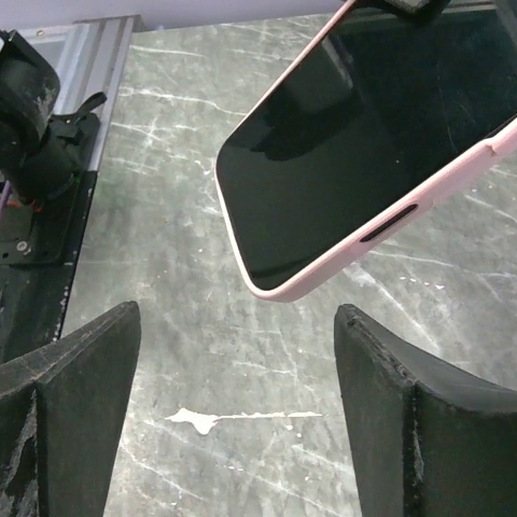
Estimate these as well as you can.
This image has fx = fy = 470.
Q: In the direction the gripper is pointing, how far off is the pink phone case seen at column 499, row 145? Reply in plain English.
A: For the fingertips to be even with the pink phone case, the arm must advance 0.9 centimetres.
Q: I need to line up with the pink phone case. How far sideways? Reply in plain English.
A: The lateral offset of the pink phone case from the gripper fingertips is 6.3 centimetres right.
